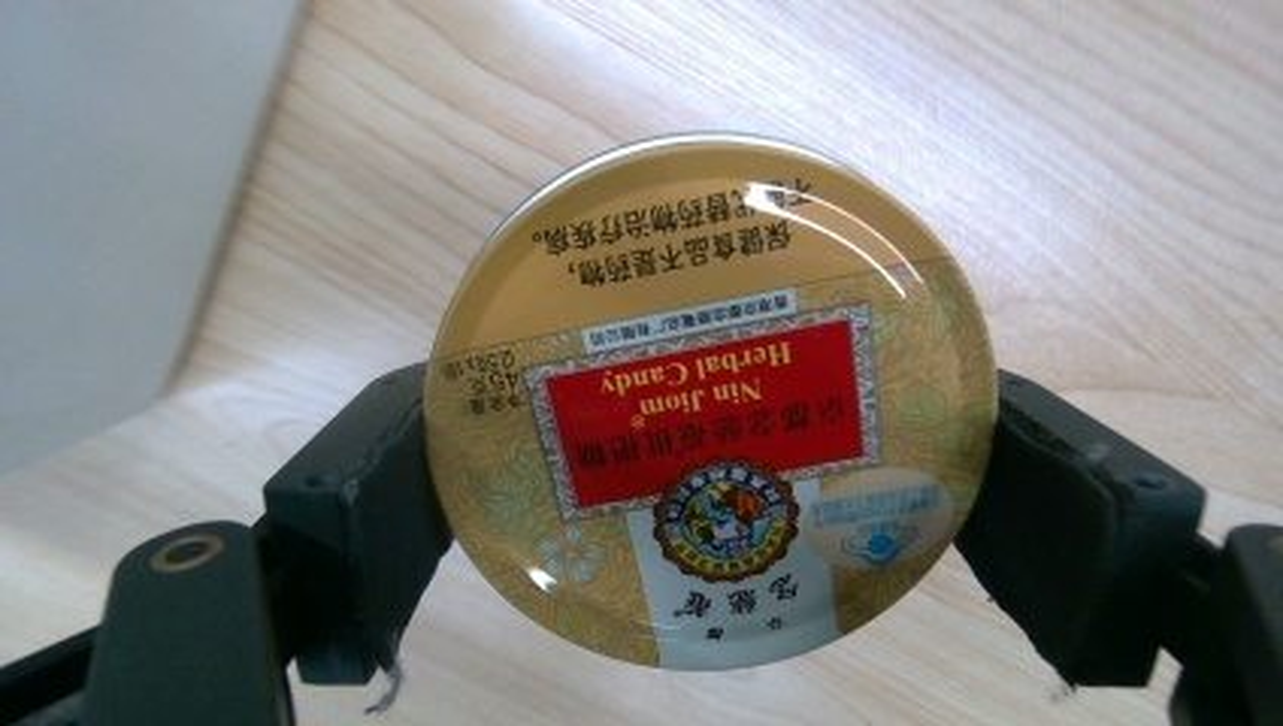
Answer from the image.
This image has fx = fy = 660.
1. Does the round candy tin at (709, 400) have a width larger than 3.4 cm?
A: Yes B: No
A
